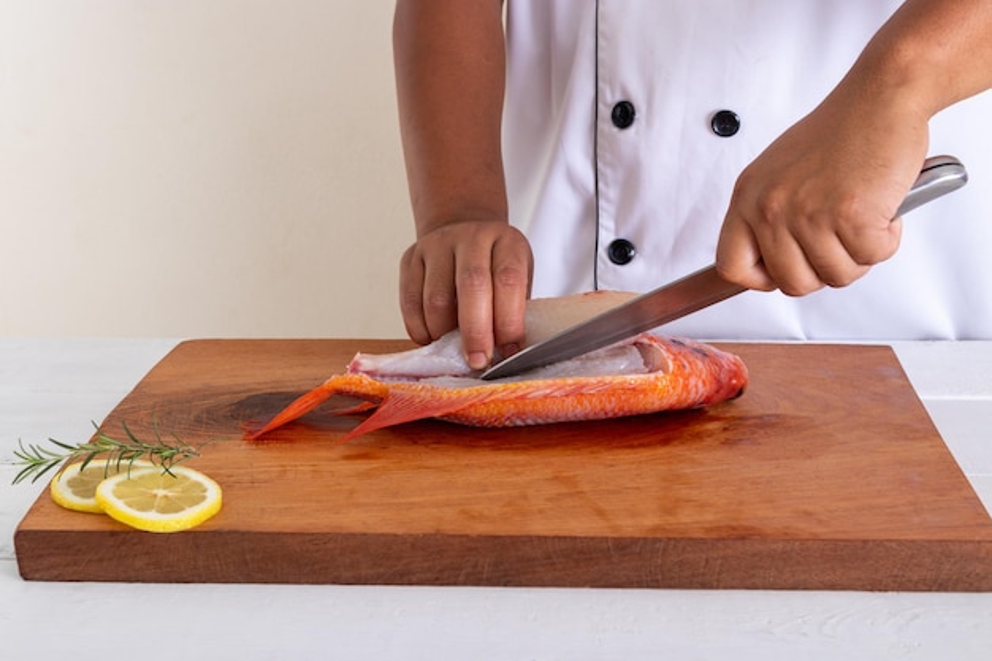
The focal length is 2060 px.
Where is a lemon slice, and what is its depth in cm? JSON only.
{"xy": [160, 498], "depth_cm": 98.6}
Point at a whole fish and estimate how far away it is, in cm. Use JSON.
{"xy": [534, 392], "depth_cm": 109.0}
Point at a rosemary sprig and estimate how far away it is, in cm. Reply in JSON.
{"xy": [102, 447], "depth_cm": 104.0}
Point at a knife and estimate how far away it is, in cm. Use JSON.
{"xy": [690, 294], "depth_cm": 108.4}
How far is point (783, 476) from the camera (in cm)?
102.6
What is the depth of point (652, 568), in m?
0.96
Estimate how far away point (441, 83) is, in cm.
129.9
